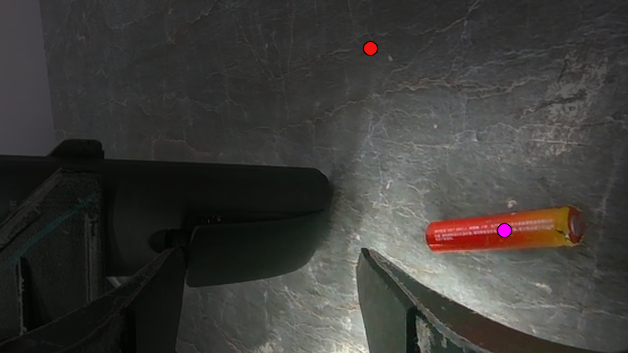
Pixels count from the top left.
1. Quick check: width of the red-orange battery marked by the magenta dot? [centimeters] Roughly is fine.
1
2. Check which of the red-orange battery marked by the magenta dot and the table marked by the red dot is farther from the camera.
table
